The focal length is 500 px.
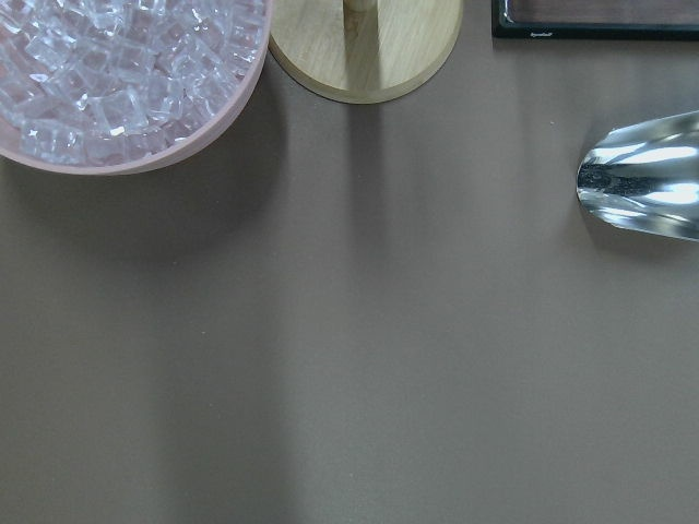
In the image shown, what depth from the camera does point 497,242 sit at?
37.7 cm

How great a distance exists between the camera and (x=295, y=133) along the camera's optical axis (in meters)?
0.375

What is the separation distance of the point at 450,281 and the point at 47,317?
0.294 metres

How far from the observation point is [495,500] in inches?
14.54

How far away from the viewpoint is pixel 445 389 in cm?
37.1

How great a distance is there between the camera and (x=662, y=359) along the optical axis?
0.377 meters

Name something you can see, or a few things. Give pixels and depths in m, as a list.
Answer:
- steel scoop (643, 180): 0.360 m
- wooden stand (366, 48): 0.368 m

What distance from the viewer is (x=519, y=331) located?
375mm

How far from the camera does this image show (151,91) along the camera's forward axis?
0.313 meters

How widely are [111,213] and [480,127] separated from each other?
0.279 metres

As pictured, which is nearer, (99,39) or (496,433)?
(99,39)

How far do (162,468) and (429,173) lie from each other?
29.0cm

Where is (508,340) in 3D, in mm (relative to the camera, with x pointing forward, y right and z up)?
(374, 117, -59)

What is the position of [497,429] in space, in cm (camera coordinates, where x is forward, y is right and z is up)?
(37.1, 10.8, -12.5)

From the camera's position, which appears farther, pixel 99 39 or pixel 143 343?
pixel 143 343

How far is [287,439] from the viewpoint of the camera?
366mm

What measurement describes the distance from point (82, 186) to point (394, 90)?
239 millimetres
